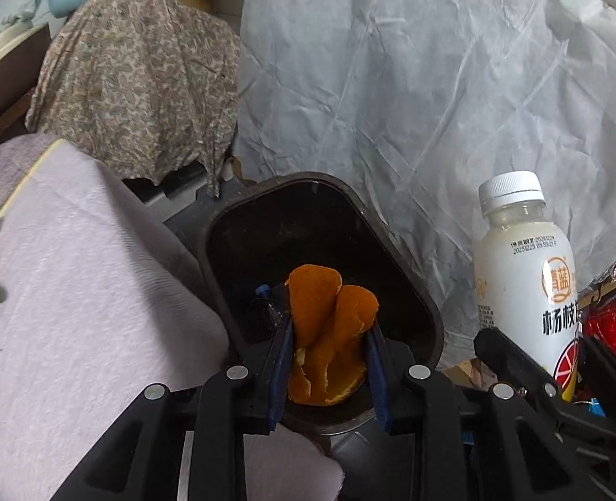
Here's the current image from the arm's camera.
What is the range offset of point (x=371, y=222) behind point (x=403, y=426)? -> 272 mm more distance.
Can you tell how far point (x=310, y=473) is from the camera? -> It's roughly 132 mm from the lens.
Is point (x=335, y=116) nearer to the camera than point (x=177, y=216), or the other way round? -> Point (x=335, y=116) is nearer the lens.
Please report the distance between the lens and point (x=461, y=339). -> The camera is 398 mm from point (x=461, y=339).
Find the depth of point (x=469, y=93). -> Estimated at 227 mm.
what is distance between point (x=177, y=216) and point (x=335, y=116) -> Around 748 mm.
